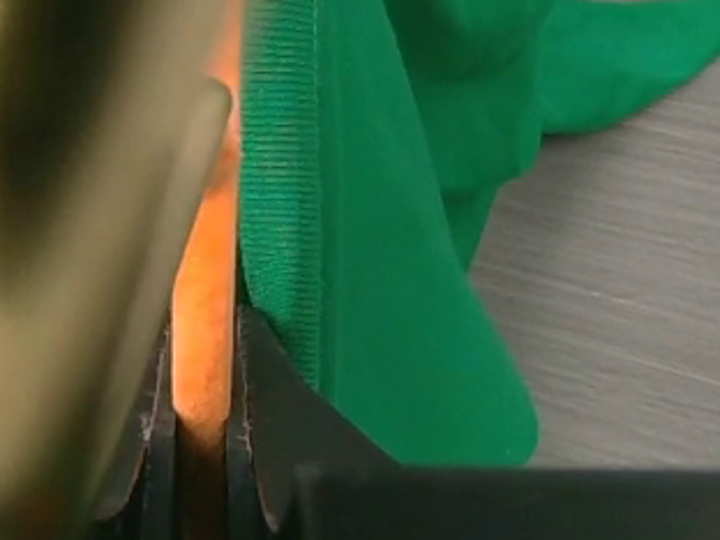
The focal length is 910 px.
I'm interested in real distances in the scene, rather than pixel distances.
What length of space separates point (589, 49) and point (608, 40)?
0.014 m

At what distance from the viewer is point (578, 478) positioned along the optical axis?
3.6 cm

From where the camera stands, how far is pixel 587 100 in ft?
1.687

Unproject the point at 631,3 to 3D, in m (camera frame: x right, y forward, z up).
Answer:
(0.157, 0.545, 0.156)

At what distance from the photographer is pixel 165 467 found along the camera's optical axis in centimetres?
9.0

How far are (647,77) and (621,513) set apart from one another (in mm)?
521

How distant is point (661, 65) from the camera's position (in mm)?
526

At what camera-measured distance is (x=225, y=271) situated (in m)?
0.100

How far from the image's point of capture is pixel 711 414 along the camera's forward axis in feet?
1.589

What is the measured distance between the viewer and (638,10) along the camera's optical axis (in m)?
0.541

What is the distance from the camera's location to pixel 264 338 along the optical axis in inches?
4.71

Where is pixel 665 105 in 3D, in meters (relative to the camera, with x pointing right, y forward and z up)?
(0.173, 0.541, 0.095)

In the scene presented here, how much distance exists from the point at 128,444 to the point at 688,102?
514mm

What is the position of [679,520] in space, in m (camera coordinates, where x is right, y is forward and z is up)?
(0.011, 0.035, -0.009)

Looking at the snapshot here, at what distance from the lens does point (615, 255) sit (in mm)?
516
